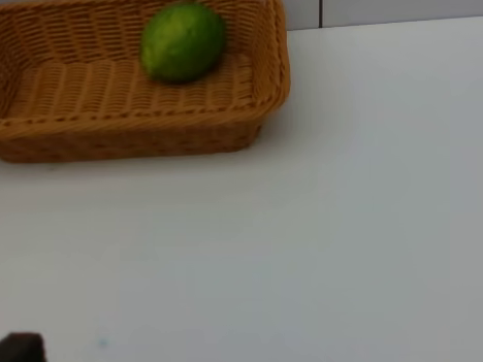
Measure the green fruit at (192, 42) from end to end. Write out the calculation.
Physical size ~ 7.9 cm
Edge pixels: (141, 42), (225, 42)
Size in the image = 225 - 141 = 84 px
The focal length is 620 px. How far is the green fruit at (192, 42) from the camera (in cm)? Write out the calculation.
Depth = focal length * physical size / size in the image = 620 * 7.9 / 84 = 58.3 cm
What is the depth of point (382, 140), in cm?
54.0
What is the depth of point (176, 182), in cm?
52.6
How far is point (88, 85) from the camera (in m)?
0.623
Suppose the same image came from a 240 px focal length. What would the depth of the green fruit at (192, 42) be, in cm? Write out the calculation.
Depth = focal length * physical size / size in the image = 240 * 7.9 / 84 = 22.6 cm
